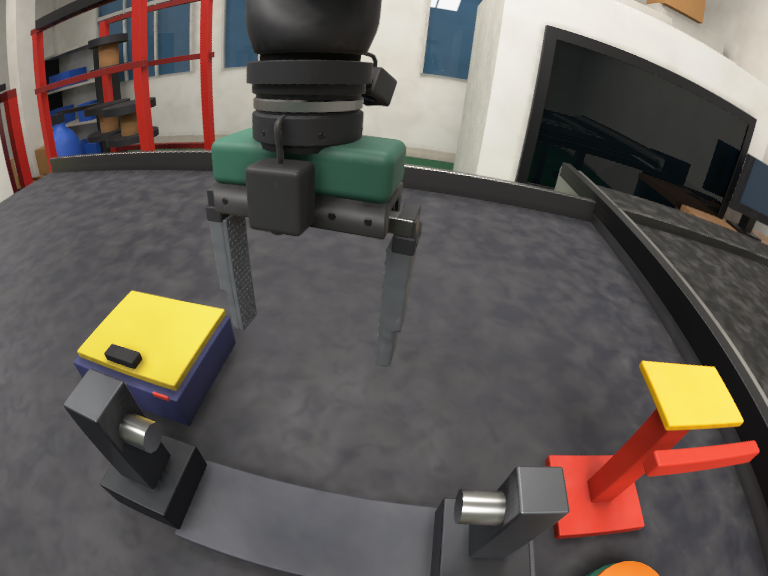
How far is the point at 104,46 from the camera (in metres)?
1.46

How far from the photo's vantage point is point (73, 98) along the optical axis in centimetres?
360.3

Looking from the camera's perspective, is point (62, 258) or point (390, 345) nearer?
point (390, 345)

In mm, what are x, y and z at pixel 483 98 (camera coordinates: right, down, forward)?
(552, -1051, 1809)

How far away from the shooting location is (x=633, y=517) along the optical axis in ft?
0.84

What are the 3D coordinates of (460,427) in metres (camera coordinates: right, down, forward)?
(0.081, 0.147, 0.364)

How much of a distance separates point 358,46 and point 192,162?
0.98m

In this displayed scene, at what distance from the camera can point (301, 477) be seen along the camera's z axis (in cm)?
30.2

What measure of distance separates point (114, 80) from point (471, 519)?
222.57 inches

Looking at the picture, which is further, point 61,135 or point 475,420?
point 61,135

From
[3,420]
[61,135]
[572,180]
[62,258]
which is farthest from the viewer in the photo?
[61,135]

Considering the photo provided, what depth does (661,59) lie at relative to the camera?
4.200 feet

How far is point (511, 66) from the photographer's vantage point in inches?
58.91

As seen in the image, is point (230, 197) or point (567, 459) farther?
point (567, 459)

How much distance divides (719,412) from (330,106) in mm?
322

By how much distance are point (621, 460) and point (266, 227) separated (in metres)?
0.33

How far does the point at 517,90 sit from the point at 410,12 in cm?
275.8

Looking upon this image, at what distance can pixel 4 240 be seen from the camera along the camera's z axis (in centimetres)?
57.6

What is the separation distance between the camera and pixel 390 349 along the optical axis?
25.7cm

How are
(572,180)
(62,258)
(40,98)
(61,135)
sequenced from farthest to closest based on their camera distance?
1. (61,135)
2. (40,98)
3. (572,180)
4. (62,258)

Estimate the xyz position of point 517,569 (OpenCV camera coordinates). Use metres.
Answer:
(0.096, 0.203, 0.199)

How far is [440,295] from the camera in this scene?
0.55 metres

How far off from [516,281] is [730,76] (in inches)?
87.23
